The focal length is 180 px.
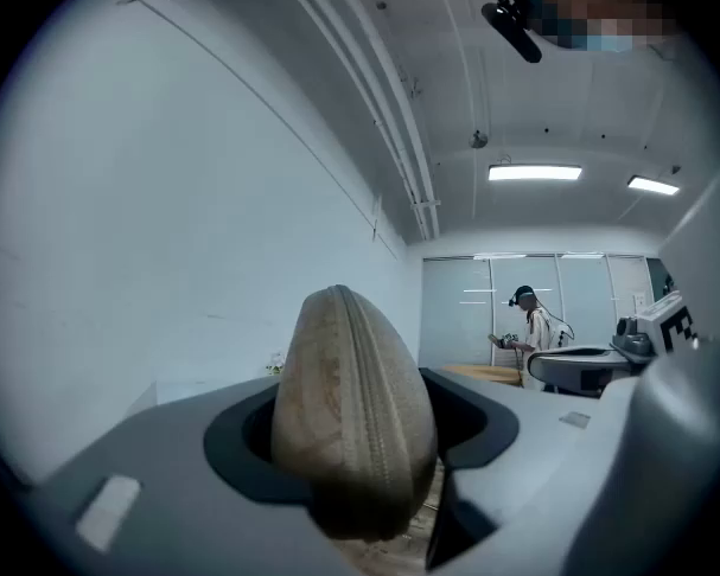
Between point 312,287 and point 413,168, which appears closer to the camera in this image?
point 312,287

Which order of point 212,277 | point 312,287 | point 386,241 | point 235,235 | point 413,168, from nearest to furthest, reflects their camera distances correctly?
1. point 212,277
2. point 235,235
3. point 312,287
4. point 413,168
5. point 386,241

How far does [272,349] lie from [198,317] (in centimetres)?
36.4

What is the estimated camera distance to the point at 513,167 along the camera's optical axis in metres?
1.299

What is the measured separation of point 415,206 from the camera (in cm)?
204.7

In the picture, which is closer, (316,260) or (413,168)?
(316,260)

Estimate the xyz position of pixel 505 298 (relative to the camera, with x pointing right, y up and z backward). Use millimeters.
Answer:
(2106, -146, -2167)

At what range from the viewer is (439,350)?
2.404m

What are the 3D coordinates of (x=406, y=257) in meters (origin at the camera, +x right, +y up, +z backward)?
(0.760, 0.499, -2.869)

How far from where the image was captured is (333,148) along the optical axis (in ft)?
3.925

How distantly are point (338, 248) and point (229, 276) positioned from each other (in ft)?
2.523

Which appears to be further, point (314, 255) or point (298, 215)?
point (314, 255)

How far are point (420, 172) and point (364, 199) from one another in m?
0.679

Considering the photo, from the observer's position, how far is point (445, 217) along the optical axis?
274.4 centimetres

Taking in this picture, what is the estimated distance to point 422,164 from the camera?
4.854ft

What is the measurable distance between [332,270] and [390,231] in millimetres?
1366

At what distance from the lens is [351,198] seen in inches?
54.64

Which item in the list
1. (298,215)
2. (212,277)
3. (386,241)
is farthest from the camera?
(386,241)

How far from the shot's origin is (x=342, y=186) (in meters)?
1.261

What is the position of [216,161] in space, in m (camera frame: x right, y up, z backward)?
(-0.557, 0.490, -0.500)

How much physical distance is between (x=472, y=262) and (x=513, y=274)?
64.5cm

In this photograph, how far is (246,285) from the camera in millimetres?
671

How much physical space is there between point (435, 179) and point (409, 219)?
0.808 m
